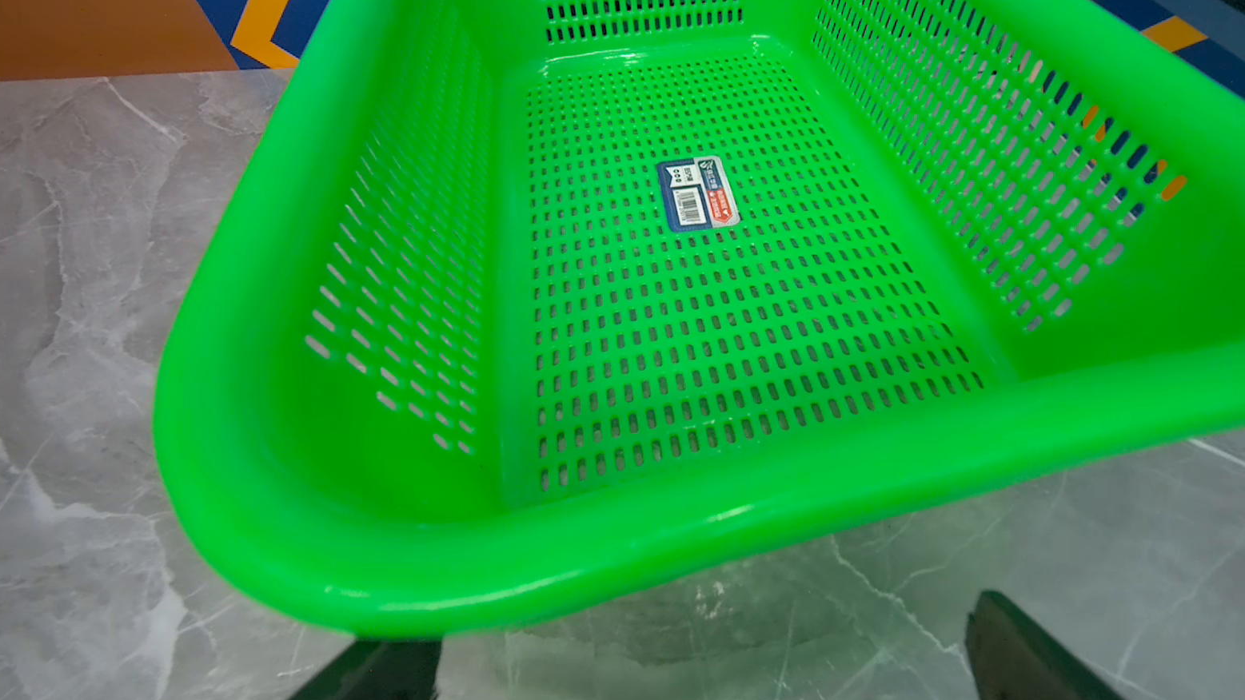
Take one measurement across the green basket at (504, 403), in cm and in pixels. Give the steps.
True size ≈ 26.6 cm
Opposite edges: (171, 339), (1179, 60)
Apparent size = √((1179 - 171)² + (339 - 60)²) = 1046 px
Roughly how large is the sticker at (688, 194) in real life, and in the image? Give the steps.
True size ≈ 3.6 cm
Opposite edges: (663, 199), (731, 188)
Apparent size = √((731 - 663)² + (199 - 188)²) = 69 px
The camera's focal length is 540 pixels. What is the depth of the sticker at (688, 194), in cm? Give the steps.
Depth = focal length × true size / apparent size = 540 × 3.6 / 69 = 28.2 cm
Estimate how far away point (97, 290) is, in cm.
24.7
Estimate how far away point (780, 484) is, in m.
0.084
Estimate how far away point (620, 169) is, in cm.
29.2
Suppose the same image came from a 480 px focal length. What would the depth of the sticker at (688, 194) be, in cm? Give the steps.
Depth = focal length × true size / apparent size = 480 × 3.6 / 69 = 25.0 cm
